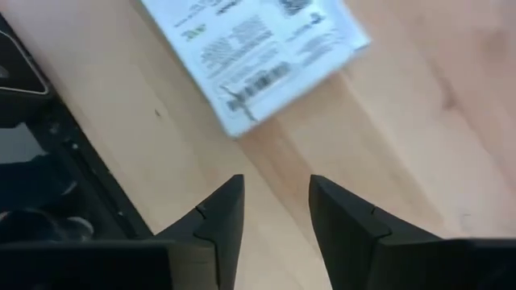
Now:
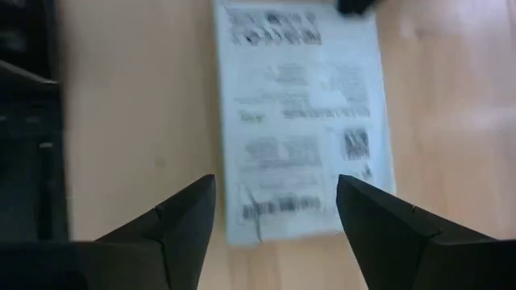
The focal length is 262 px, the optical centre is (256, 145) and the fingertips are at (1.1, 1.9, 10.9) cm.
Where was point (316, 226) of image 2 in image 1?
[297, 86]
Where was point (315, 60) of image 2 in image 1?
out of view
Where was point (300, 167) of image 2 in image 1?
[255, 47]
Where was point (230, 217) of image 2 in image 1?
[221, 116]
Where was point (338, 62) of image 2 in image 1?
out of view
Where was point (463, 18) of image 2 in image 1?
out of view
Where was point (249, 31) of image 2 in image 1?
out of view
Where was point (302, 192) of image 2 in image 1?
[268, 64]
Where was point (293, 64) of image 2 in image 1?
out of view
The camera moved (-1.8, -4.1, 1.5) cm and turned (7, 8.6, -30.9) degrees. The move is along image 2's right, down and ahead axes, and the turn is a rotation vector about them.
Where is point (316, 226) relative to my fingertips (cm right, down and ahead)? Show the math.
Same point in image 1: (297, 86)
Lens distortion: small
Without the rotation = (297, 86) rotated by (-7, -8.6, 30.9) degrees = (274, 136)
Parallax in y = 136 - 226 = -90 px
Pixels from centre = 136 - 145 = -9 px
Depth = (focal length * move down - pixels from centre * move ahead) / parallax = (262 * (-4.1) - (-9) * 1.5) / (-90) = (-1074.2 - (-13.5)) / (-90) = -1060.7 / (-90) = 11.8 cm
Right of the camera = (x - centre x) * depth / focal length = (316 - 256) * 11.8 / 262 = 2.7 cm
Down from the camera = (y - centre y) * depth / focal length = (226 - 145) * 11.8 / 262 = 3.6 cm
Offset = (right, down, depth) - fingertips = (2.7, 3.6, 11.8) - (1.1, 1.9, 10.9) = (1.6, 1.7, 0.9) cm
Between the fingers? no
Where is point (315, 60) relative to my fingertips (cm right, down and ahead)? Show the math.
Same point in image 1: out of view, so can't triangulate
Estimated depth ~ 12.3 cm
Right of the camera = (x - centre x) * depth / focal length = (315 - 256) * 12.3 / 262 = 2.8 cm
Down from the camera = (y - centre y) * depth / focal length = (60 - 145) * 12.3 / 262 = -4.0 cm
Offset = (right, down, depth) - fingertips = (2.8, -4.0, 12.3) - (1.1, 1.9, 10.9) = (1.7, -5.9, 1.4) cm
Between the fingers? no
